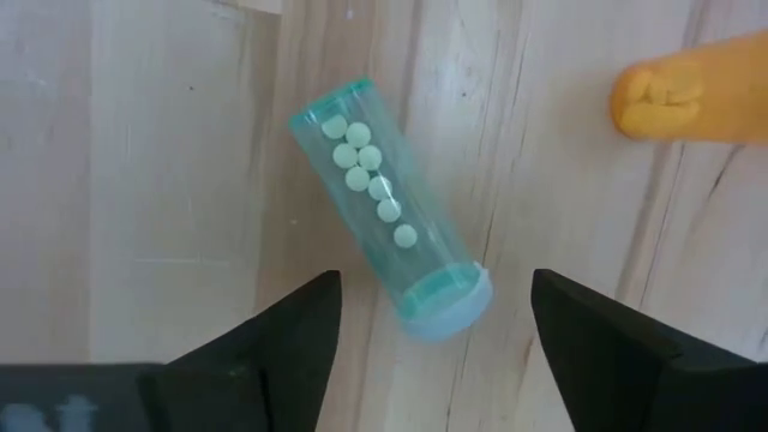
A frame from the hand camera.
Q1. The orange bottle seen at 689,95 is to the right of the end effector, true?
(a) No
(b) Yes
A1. (b)

